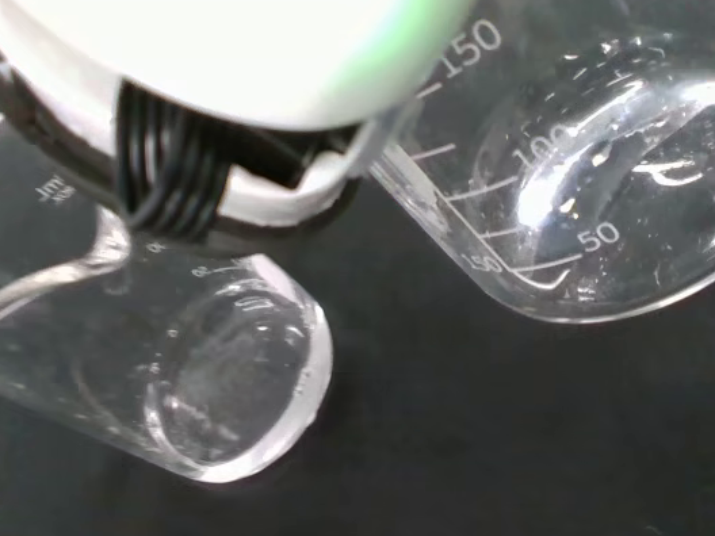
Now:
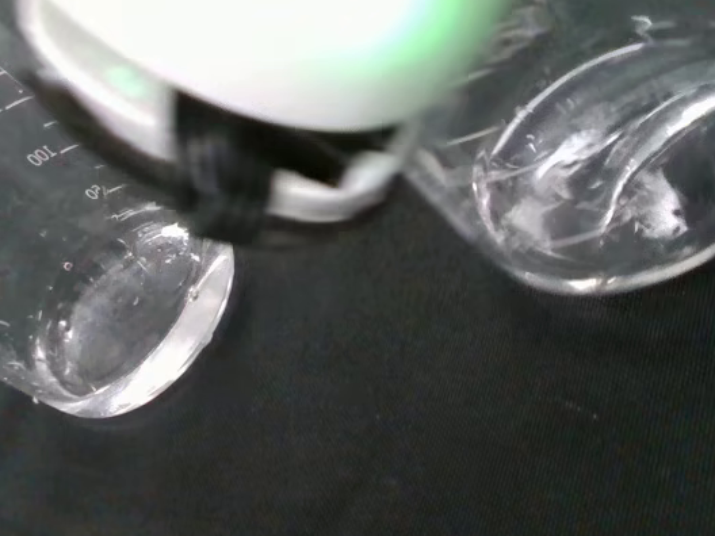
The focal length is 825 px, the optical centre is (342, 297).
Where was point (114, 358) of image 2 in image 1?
[231, 428]
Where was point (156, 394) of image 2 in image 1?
[266, 463]
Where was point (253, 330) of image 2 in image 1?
[356, 410]
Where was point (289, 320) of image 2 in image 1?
[390, 403]
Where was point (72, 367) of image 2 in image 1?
[189, 436]
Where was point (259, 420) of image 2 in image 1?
[369, 499]
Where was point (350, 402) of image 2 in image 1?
[455, 491]
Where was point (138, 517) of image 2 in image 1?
out of view
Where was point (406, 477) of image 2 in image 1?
out of view
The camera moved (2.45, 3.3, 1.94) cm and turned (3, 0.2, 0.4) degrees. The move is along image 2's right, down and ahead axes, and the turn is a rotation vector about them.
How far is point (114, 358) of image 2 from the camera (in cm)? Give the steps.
Same point in image 1: (231, 428)
Lens distortion: small
Corrected for the turn = (231, 428) rotated by (-3, -0.2, -0.4) degrees = (228, 474)
Disparity in y = 474 − 358 = 116 px
Pixels from centre = 474 − 297 = 177 px
Depth = (focal length × move down − pixels from centre × move ahead) ÷ disparity = (825 × 3.3 − 177 × 1.94) ÷ 116 = (2722.5 − 343.38) ÷ 116 = 2379.12 ÷ 116 = 20.5 cm
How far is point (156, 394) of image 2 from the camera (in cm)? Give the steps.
Same point in image 1: (266, 463)
Lens distortion: small
Corrected for the turn = (266, 463) rotated by (-3, -0.2, -0.4) degrees = (263, 509)
Disparity in y = 509 − 394 = 115 px
Pixels from centre = 509 − 297 = 212 px
Depth = (focal length × move down − pixels from centre × move ahead) ÷ disparity = (825 × 3.3 − 212 × 1.94) ÷ 115 = (2722.5 − 411.28) ÷ 115 = 2311.22 ÷ 115 = 20.1 cm
